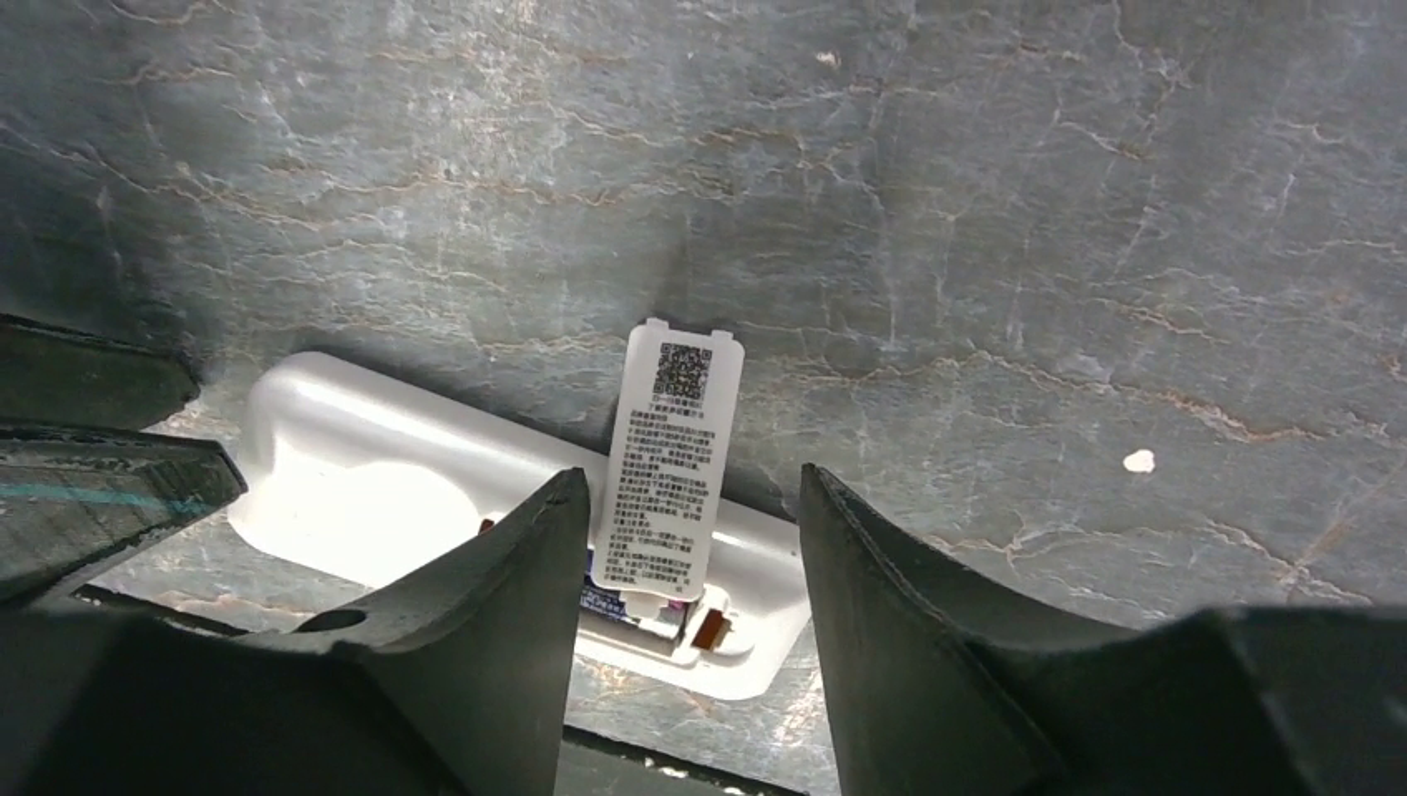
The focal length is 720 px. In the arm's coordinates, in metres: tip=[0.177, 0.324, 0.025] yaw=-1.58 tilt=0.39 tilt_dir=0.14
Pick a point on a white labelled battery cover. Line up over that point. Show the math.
White labelled battery cover: pixel (681, 380)
Going straight down, the gripper lands at: (693, 482)
Gap right in the picture ≈ -0.003 m
Gap up in the picture ≈ 0.020 m
Picture right, in the arm's axes = (cos(yaw), sin(yaw)) = (cos(-1.58), sin(-1.58)) = (-0.009, -1.000)
Picture up, in the arm's axes = (-sin(yaw), cos(yaw)) = (1.000, -0.009)
Move = gap right × picture right + gap up × picture up = -0.003 × (-0.009, -1.000) + 0.020 × (1.000, -0.009) = (0.020, 0.003) m
Target = tip + move = (0.177, 0.324) + (0.020, 0.003) = (0.197, 0.327) m
Distance to move = √(0.020² + 0.003²) = 0.02022 m
Already lined up (within 0.02 m)? 0.02022 ≥ 0.02, so no
